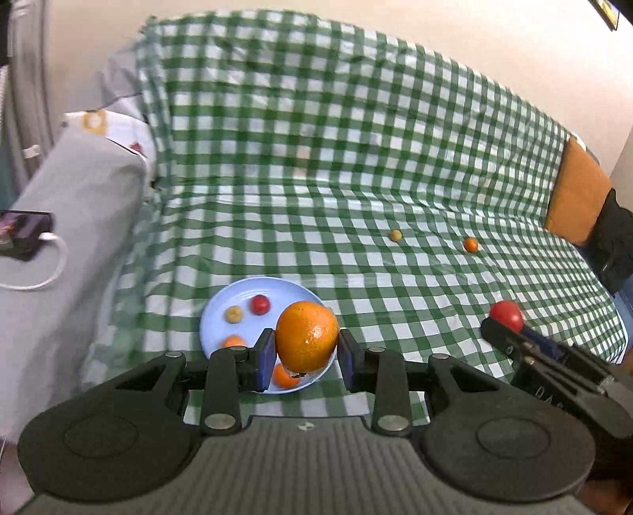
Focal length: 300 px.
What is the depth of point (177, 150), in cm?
59.1
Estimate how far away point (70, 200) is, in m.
0.315
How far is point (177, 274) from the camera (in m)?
0.441
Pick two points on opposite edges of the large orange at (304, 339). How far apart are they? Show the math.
True size: about 3.6 cm
Edge pixels: (295, 372), (315, 303)
Size in the image = sqrt((315 - 295)^2 + (372 - 303)^2) = 72 px
